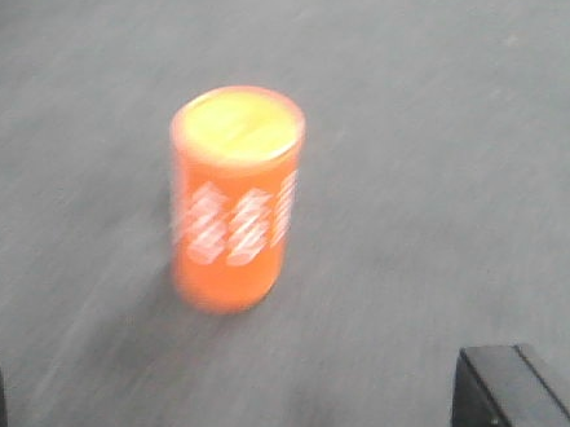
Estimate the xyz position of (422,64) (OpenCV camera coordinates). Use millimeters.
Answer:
(84, -92, 405)

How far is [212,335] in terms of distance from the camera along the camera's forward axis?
24.0 cm

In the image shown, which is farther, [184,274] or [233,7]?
[233,7]

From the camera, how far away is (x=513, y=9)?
1.549 ft

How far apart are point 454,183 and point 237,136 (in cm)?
15.8

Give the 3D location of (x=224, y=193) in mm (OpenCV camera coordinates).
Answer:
(-19, -6, 204)

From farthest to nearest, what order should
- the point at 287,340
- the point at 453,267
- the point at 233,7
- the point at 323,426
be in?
the point at 233,7
the point at 453,267
the point at 287,340
the point at 323,426

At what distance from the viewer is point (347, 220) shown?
29.5 centimetres

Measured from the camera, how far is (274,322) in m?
0.25

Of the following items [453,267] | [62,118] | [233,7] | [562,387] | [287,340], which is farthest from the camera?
[233,7]

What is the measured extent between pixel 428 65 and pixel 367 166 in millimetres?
113

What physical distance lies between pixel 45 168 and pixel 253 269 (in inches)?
4.84

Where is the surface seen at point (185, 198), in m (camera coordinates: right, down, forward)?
(-0.035, -0.005, 0.224)

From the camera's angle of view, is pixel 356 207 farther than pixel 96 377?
Yes

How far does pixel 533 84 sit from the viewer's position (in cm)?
40.3

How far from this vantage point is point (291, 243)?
0.917 ft

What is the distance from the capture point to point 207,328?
0.24m

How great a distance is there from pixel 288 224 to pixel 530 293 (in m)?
0.10

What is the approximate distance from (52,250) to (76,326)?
4.1cm

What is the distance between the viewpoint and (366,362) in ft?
0.80

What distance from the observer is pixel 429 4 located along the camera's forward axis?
0.46 m

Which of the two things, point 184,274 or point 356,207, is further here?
point 356,207

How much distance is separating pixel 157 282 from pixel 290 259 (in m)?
0.06
